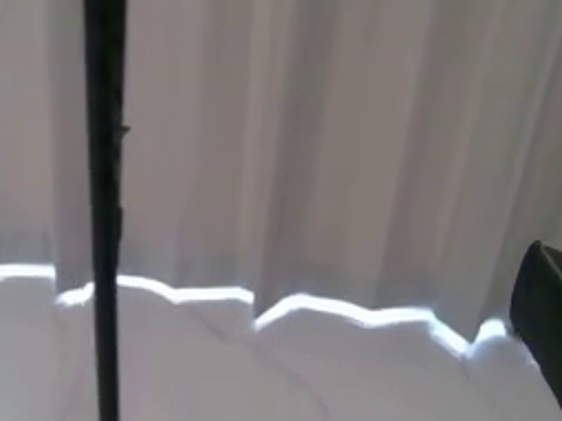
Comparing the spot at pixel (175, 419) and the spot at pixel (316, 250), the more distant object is the spot at pixel (316, 250).
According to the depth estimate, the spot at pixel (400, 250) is one hundred forty-seven centimetres from the camera.
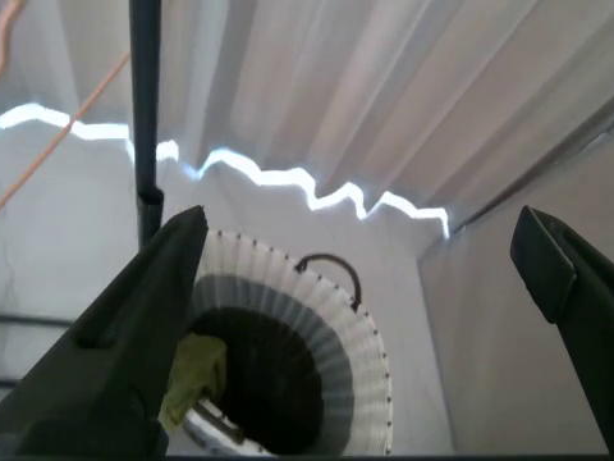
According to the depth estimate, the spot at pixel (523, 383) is one hundred four centimetres from the camera.
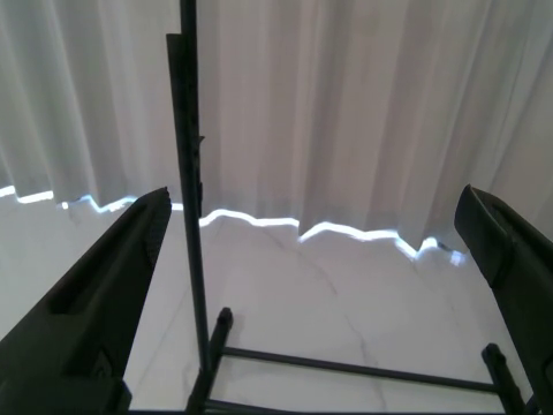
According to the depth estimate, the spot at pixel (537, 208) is one hundred twenty-five centimetres from the camera.
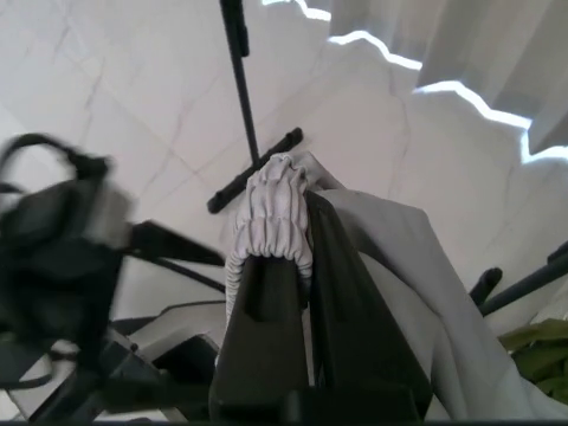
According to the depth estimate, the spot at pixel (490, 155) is one hundred twenty-three centimetres from the camera.
